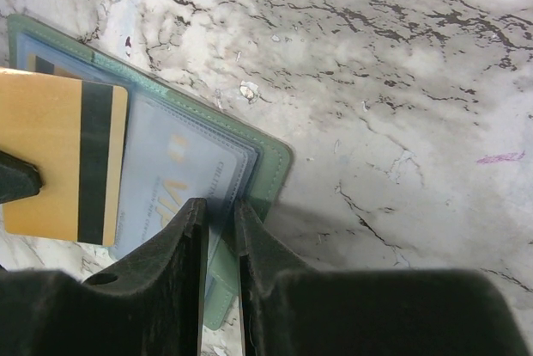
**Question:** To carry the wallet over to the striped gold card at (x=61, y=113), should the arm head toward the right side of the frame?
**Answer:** no

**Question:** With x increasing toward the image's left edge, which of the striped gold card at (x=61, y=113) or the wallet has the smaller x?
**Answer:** the wallet

